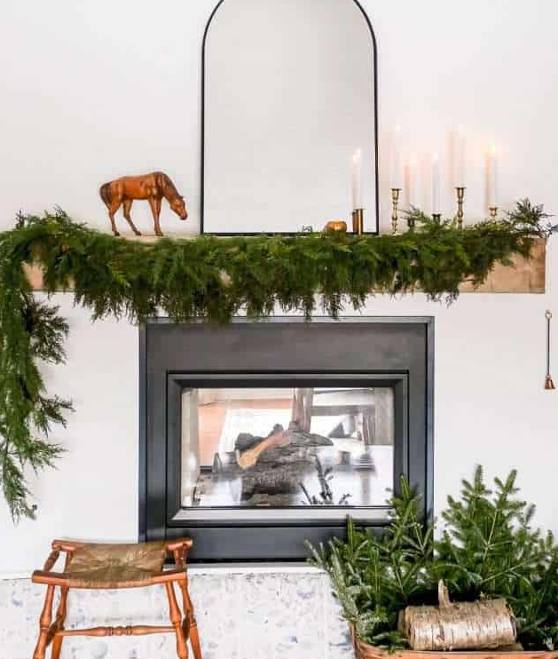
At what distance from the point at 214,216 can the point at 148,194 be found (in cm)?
23

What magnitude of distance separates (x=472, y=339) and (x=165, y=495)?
1.13 m

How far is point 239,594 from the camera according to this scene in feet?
8.49

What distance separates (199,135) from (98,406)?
0.95m

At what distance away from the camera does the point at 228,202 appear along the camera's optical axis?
2523 mm

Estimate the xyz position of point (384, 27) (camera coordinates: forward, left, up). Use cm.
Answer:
(247, -34, 98)

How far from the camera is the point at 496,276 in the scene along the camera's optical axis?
7.69 feet

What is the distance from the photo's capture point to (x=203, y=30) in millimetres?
2476

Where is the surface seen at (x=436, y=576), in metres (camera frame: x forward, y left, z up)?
(2.44, -0.49, -0.76)

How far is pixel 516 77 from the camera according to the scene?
248 centimetres

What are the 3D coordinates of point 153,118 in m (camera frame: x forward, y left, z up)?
(2.50, 0.41, 0.69)

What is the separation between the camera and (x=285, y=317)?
8.31ft

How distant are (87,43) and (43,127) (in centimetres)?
31

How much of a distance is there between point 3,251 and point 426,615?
5.30 ft

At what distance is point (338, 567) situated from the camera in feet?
7.84

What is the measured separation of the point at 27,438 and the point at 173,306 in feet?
1.90

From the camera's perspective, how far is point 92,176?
8.22 ft

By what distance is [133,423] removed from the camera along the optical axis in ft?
8.41
